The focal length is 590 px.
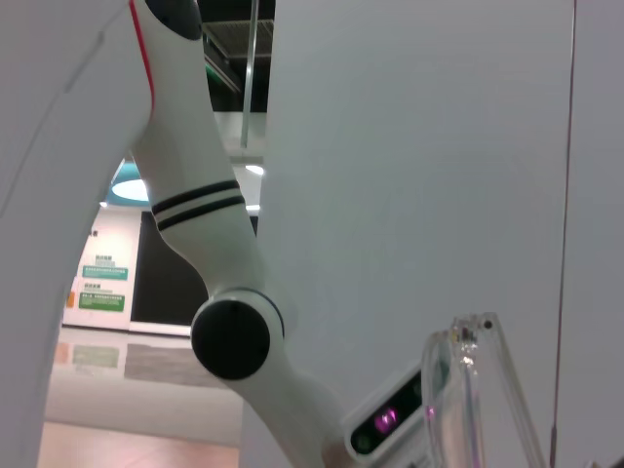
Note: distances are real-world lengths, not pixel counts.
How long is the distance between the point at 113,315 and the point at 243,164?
241.4 centimetres

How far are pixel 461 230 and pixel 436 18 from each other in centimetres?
27.2

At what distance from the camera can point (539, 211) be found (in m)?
0.70

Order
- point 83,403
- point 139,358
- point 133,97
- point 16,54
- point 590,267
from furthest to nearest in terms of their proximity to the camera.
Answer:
point 139,358, point 83,403, point 590,267, point 133,97, point 16,54

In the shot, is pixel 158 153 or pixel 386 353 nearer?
pixel 158 153

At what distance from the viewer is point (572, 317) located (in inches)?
27.13

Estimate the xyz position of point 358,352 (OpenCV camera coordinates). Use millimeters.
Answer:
(50, 148, 747)

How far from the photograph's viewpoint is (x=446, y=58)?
0.75 metres

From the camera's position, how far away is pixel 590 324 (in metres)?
0.68

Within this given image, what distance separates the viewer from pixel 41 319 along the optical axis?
297 mm

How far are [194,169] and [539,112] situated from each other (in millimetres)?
455

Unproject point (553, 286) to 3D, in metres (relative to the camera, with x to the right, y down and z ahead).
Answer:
(0.275, 0.059, 0.696)

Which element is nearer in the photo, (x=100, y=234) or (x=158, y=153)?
(x=158, y=153)

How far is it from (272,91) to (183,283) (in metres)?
4.63

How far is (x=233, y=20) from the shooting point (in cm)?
349.8

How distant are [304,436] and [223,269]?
138 millimetres

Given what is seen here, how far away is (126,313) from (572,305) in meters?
5.18

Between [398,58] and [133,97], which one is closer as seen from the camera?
[133,97]

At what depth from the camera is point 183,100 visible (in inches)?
17.16

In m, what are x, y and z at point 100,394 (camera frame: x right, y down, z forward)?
(-1.471, 1.074, 4.027)

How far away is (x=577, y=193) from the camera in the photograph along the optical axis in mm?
694

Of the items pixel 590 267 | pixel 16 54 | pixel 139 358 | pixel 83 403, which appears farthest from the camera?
pixel 139 358

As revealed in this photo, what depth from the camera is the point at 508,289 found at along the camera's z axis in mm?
708
